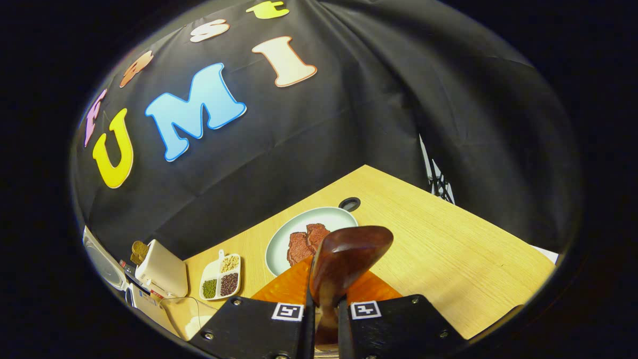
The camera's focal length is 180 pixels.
does the camera sit more than 60 cm from the point at (258, 287)
(yes/no)
Answer:
no
Find the depth of the point at (193, 124).
Answer:
44 cm
Camera-to-point at (263, 151) range?
Answer:
53 cm
What's the distance from my viewpoint to the point at (354, 137)?
Answer:
59 cm
How far does the point at (448, 279) lie from the point of view of this shot?
Answer:
14 cm
If I'm looking through this camera, how far away is the point at (237, 294)?
Answer:
25 cm
How far off is the point at (202, 132) from whoever took this picture?
Answer:
46 cm
